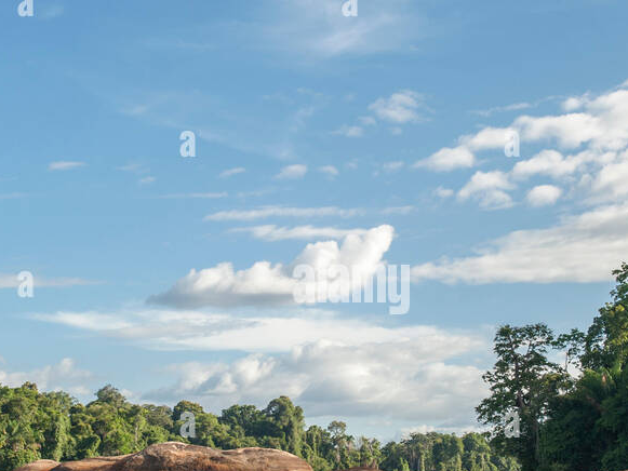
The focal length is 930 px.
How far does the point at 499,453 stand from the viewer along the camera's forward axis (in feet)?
195

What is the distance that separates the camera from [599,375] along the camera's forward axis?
165 ft

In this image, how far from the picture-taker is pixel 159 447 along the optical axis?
40.0 metres

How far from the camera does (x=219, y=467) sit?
39075mm

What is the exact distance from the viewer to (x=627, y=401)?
4501 centimetres

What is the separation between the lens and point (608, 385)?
162 feet
